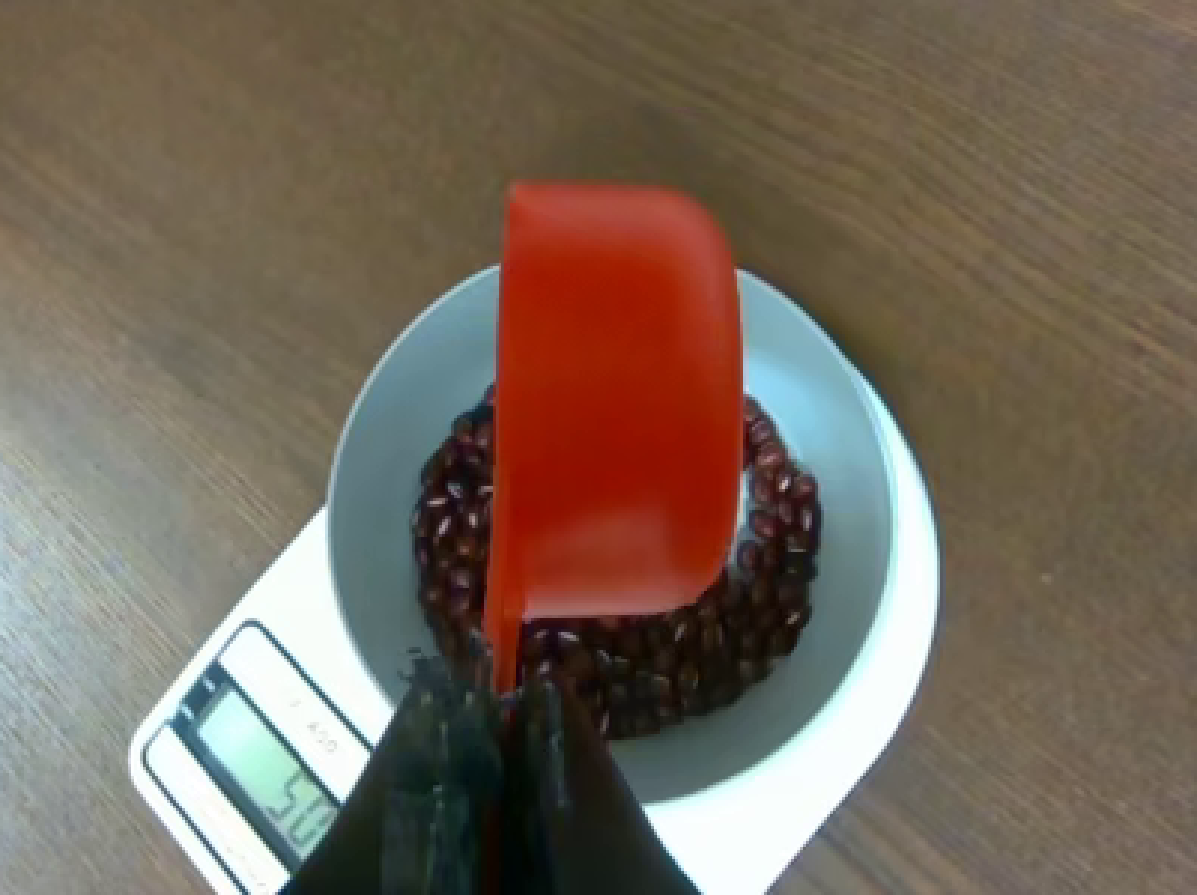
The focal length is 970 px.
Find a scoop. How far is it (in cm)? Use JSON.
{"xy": [619, 308], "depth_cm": 10.7}
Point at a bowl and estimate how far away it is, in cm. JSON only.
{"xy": [434, 371], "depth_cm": 23.5}
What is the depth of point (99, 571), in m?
0.319
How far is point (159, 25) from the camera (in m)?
0.391
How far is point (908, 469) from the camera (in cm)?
23.5
